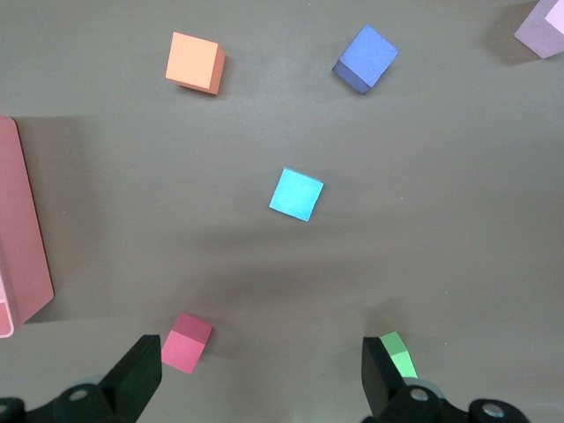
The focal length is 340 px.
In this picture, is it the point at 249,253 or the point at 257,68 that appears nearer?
the point at 257,68

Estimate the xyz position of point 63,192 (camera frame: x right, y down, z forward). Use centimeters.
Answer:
(-35.5, -3.7, 54.3)

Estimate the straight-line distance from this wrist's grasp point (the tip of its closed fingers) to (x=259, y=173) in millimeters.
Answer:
400

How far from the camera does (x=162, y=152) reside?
533 mm

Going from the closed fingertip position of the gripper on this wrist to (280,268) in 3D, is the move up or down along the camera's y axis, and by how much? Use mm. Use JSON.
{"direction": "down", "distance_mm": 27}

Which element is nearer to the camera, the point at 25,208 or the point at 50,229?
the point at 25,208

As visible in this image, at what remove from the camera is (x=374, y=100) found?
0.522 m

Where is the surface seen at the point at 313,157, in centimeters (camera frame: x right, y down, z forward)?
(4.5, -9.1, 53.8)

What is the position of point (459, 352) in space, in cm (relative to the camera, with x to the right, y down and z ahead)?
(31.5, 24.8, 61.0)

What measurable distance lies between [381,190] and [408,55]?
0.208 metres

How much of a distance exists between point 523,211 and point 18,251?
0.793 meters

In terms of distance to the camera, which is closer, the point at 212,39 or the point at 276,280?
the point at 212,39

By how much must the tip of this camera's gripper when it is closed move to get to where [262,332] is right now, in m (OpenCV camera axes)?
(-0.029, 0.143, 0.432)

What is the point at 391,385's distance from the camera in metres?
0.114

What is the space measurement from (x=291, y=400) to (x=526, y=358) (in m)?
0.434

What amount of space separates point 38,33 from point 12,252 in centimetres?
32.1

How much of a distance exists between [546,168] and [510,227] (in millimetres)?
108

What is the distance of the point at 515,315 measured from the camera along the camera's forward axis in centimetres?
59.7

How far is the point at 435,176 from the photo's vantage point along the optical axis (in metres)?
0.547

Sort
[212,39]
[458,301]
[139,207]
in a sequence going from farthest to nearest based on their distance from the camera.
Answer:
[458,301] > [139,207] > [212,39]

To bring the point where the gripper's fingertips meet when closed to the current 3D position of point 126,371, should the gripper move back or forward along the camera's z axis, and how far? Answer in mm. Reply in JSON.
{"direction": "back", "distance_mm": 46}

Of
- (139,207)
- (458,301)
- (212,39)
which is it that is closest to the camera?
(212,39)

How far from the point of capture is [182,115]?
52.3cm

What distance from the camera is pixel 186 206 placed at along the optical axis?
1.806 feet

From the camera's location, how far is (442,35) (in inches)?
19.91

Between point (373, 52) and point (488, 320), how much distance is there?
0.492 m

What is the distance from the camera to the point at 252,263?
0.571 meters
